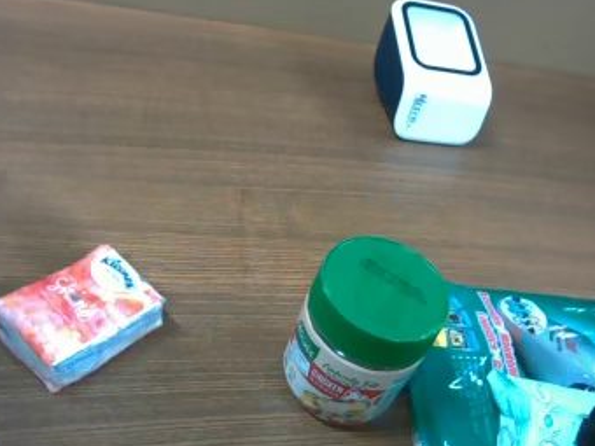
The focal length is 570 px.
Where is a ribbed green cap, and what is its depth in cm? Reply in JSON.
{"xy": [378, 301], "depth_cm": 26.7}
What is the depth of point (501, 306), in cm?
38.2
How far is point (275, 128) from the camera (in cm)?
49.5
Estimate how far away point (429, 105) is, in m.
0.50
